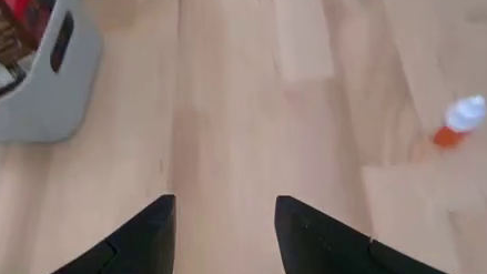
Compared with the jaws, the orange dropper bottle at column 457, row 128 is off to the right.
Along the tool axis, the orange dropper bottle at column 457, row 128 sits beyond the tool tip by 4.9 inches.
